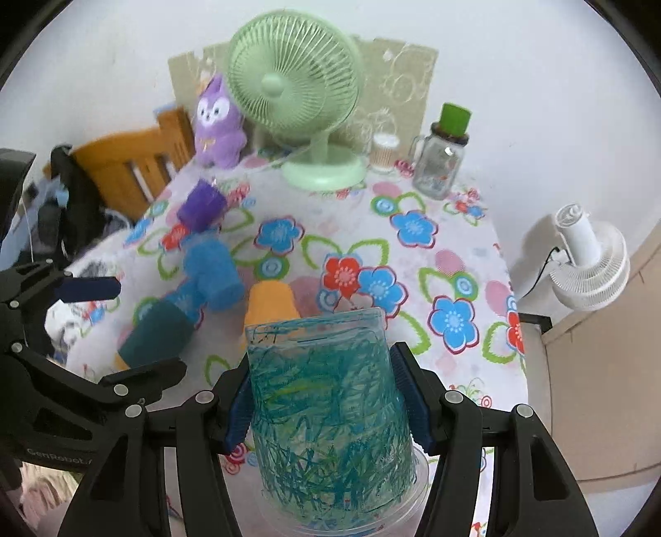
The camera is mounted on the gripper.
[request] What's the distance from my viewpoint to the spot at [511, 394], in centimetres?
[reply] Approximately 25.1 centimetres
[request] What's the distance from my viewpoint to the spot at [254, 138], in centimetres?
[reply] Approximately 54.0 centimetres
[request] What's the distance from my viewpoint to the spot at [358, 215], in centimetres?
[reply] Approximately 41.7 centimetres
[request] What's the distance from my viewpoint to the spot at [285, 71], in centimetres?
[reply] Approximately 23.3 centimetres
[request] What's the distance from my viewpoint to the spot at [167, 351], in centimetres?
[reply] Approximately 24.7 centimetres
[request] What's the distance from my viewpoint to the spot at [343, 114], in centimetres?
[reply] Approximately 29.6 centimetres
